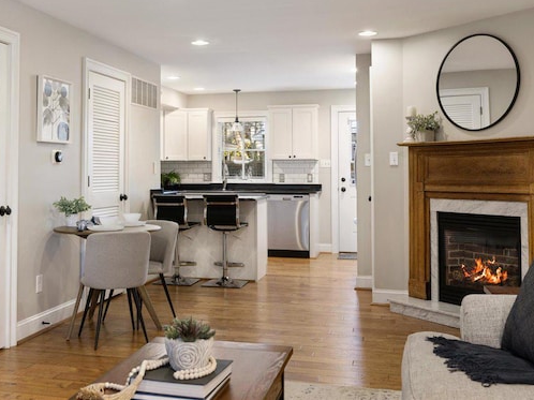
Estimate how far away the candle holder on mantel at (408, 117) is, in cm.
553.5
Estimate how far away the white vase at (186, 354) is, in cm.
203.7
